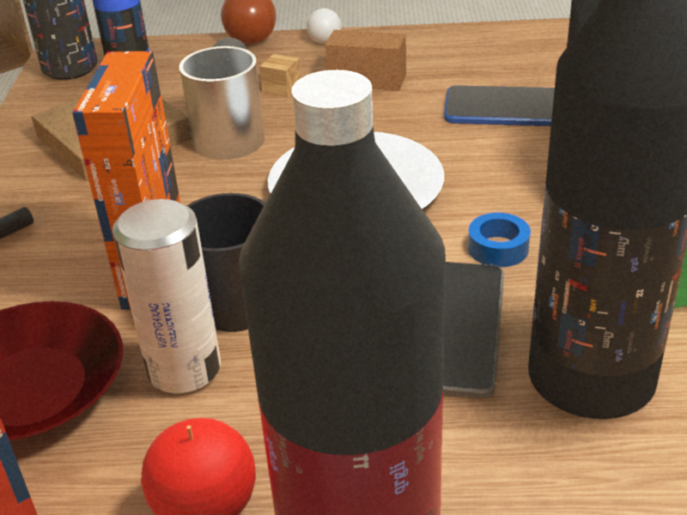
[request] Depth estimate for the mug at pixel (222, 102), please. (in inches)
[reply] 35
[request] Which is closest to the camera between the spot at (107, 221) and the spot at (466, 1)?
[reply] spot at (107, 221)
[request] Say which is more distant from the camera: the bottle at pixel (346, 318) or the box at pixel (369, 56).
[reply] box
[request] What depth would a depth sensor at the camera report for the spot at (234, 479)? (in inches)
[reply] 22
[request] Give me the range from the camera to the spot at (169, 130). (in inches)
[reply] 37
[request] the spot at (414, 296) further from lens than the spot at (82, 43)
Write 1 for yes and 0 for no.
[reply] 0
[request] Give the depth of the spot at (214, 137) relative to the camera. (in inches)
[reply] 36
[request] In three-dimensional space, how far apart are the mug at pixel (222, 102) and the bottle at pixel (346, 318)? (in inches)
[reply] 22
